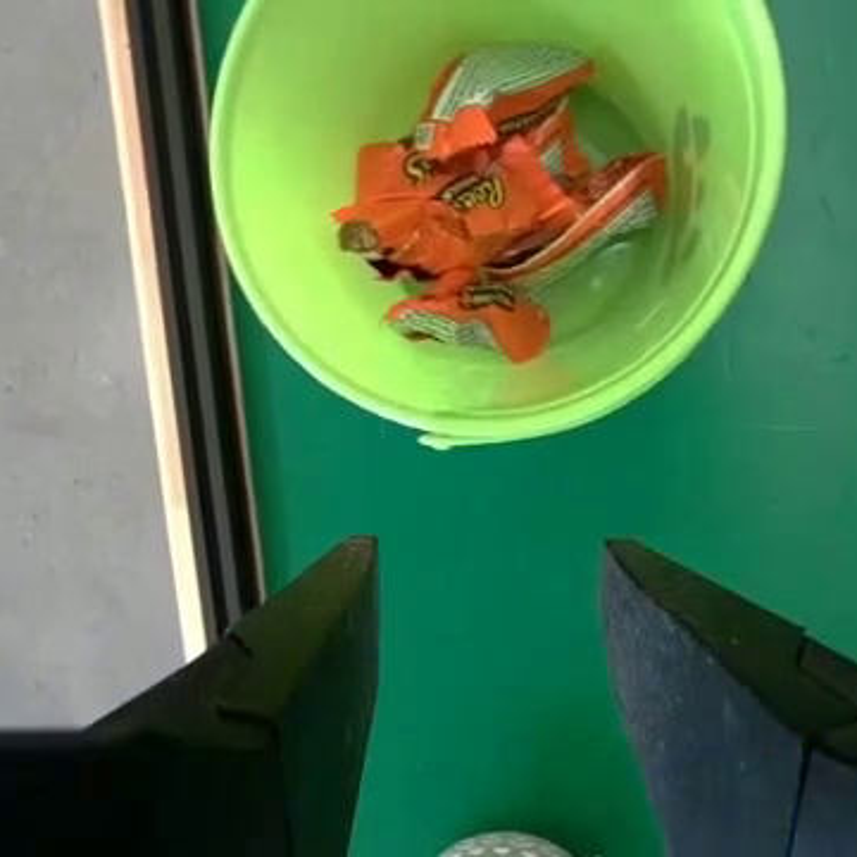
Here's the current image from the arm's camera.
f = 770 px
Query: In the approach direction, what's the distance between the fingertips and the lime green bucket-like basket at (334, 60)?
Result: 0.163 meters
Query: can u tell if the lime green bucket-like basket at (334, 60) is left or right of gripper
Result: left
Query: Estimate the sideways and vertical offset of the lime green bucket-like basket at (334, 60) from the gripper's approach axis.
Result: 0.038 meters to the left / 0.083 meters up
